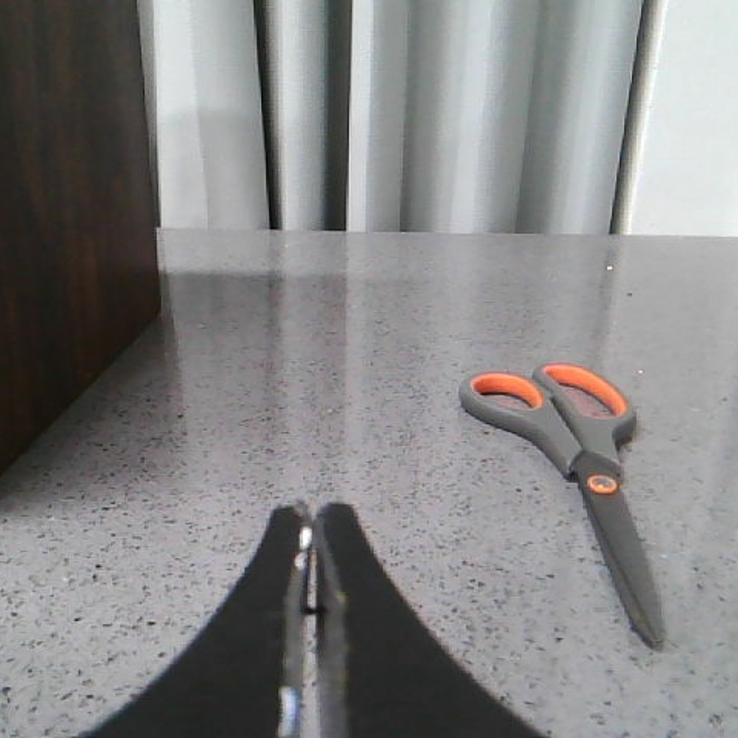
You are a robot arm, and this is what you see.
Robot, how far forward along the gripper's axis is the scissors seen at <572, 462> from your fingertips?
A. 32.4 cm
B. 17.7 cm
B
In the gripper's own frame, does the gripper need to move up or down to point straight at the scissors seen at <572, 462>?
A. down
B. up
A
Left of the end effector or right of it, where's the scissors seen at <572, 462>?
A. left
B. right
B
